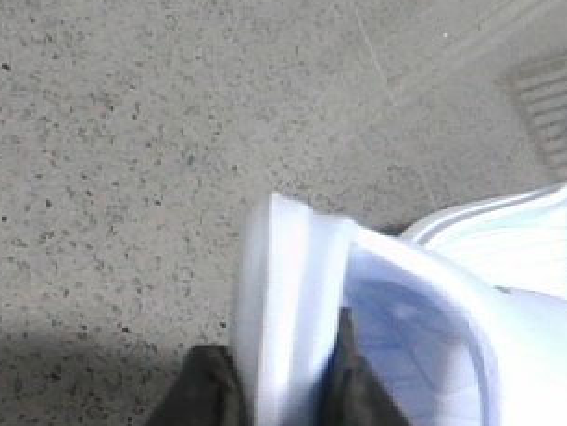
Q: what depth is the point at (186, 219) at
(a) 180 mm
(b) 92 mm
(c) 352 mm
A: c
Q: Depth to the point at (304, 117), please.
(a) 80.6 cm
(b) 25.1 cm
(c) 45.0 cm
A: c
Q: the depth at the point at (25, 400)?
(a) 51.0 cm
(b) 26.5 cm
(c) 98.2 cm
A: b
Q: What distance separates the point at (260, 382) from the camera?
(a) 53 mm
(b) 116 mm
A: b
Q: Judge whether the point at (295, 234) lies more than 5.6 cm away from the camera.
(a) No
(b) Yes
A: b
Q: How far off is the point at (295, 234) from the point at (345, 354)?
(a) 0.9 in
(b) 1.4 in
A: a
